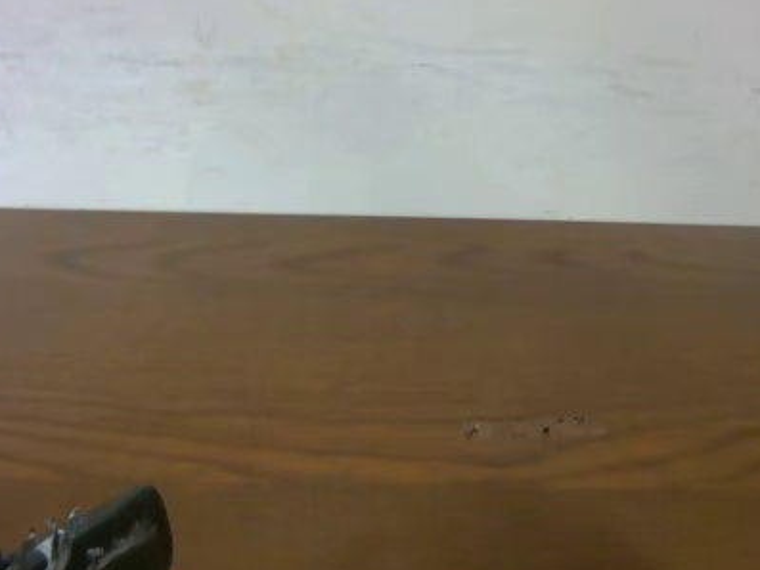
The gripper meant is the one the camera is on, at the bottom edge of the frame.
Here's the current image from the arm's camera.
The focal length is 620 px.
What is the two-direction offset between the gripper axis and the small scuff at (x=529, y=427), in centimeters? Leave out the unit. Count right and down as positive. (3.4, 13.3)
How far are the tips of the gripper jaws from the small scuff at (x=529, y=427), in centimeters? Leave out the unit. 26.8
